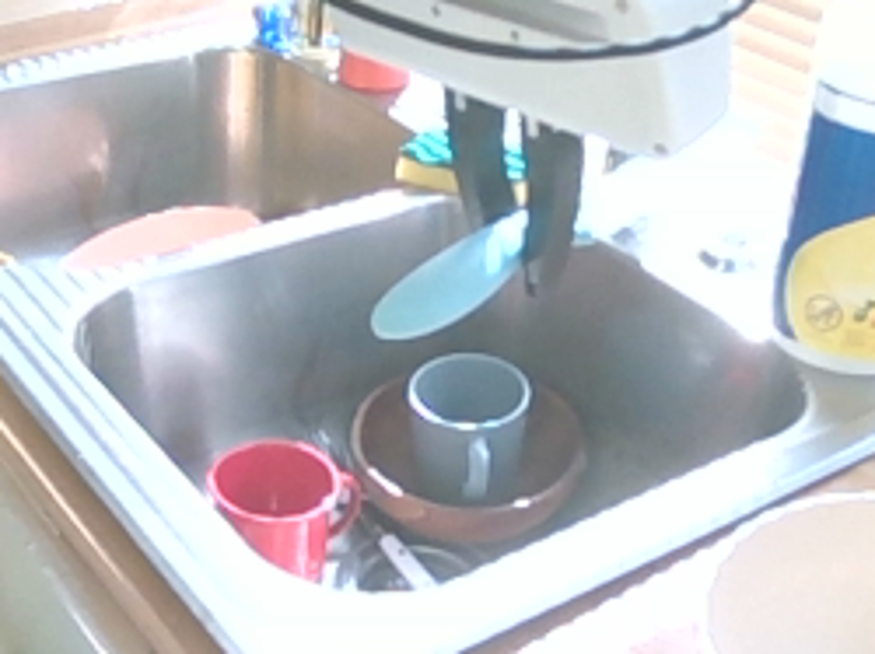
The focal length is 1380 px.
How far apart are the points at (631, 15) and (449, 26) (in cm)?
10.6
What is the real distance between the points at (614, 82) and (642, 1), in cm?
4.2
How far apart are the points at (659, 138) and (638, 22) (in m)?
0.047
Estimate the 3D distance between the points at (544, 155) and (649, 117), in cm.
7.4
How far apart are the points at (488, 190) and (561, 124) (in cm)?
6.2
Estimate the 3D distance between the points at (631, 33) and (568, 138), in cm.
9.0
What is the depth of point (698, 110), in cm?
50.8
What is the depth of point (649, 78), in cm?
49.6
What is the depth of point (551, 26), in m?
0.525
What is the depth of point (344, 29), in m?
0.625
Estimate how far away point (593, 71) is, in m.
0.520
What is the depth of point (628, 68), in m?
0.506
